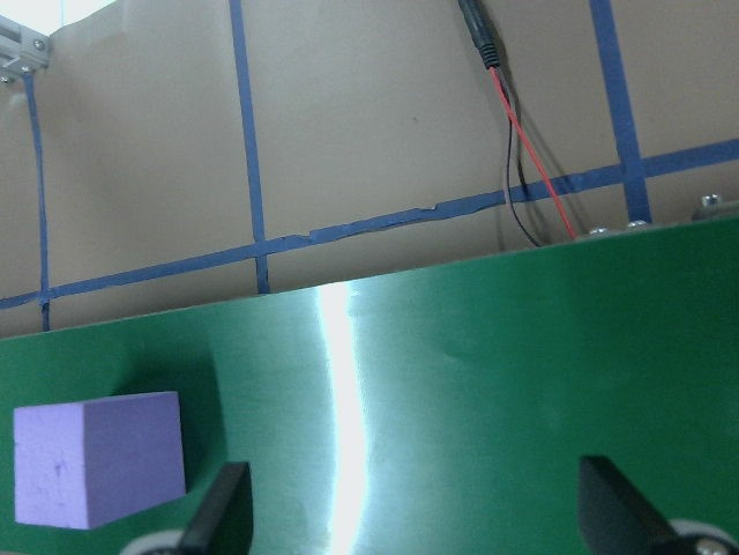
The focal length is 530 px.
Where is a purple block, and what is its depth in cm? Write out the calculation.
Location: (98, 461)
Endpoints: (92, 400), (101, 524)
Size in the image = sqrt((101 - 92)^2 + (524 - 400)^2) = 124 px
Real size: about 6.1 cm
Depth = focal length * real size / size in the image = 530 * 6.1 / 124 = 26.1 cm
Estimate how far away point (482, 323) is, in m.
0.23
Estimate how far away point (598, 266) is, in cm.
21.4
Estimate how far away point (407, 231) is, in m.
0.33
